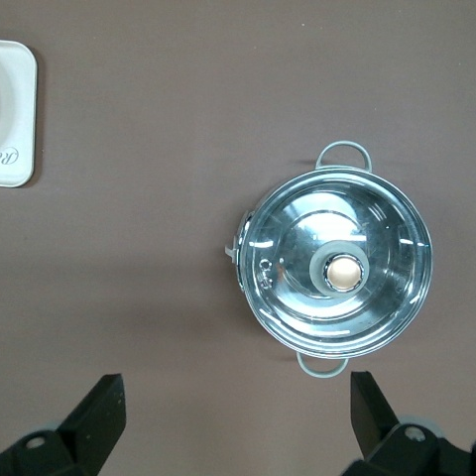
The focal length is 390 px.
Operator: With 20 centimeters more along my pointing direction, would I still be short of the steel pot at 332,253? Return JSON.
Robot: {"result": true}
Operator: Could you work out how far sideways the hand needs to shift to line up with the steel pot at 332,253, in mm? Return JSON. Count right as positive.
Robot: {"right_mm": 93}
